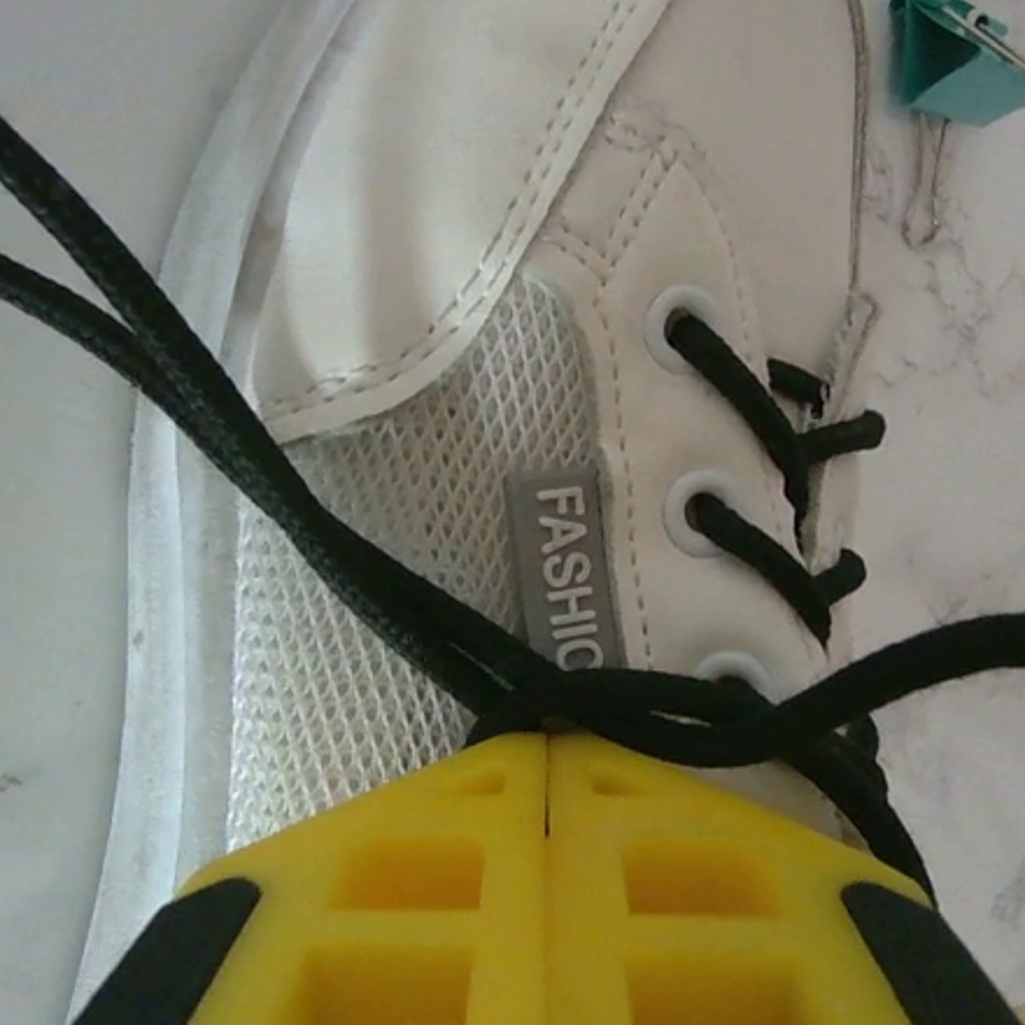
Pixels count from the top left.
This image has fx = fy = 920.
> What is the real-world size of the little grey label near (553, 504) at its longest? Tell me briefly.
around 20 mm
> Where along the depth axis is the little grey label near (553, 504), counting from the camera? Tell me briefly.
It's roughly 92 mm from the lens.
